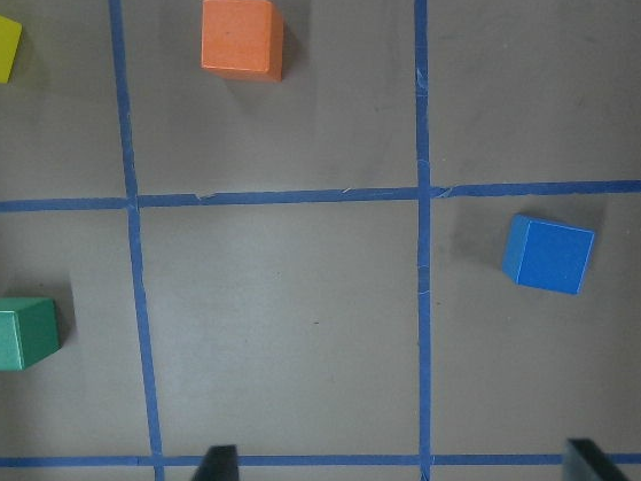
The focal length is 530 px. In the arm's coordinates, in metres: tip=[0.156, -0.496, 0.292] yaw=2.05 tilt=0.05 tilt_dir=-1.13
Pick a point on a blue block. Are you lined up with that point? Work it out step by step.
Blue block: at (549, 254)
Spot straight below the gripper: (388, 291)
Offset right in the image ≈ 0.118 m
Offset up in the image ≈ 0.034 m
Image right, in the arm's axes = (cos(yaw), sin(yaw)) = (cos(2.05), sin(2.05)) = (-0.461, 0.887)
Image up, in the arm's axes = (-sin(yaw), cos(yaw)) = (-0.887, -0.461)
Move = offset right * image right + offset up * image up = 0.118 * (-0.461, 0.887) + 0.034 * (-0.887, -0.461) = (-0.085, 0.089) m
Goal = tip + move = (0.156, -0.496) + (-0.085, 0.089) = (0.071, -0.407) m
Length of the move = sqrt((-0.085)^2 + 0.089^2) = 0.123 m
Lined up (within 0.02 m)? 0.123 >= 0.02, so no
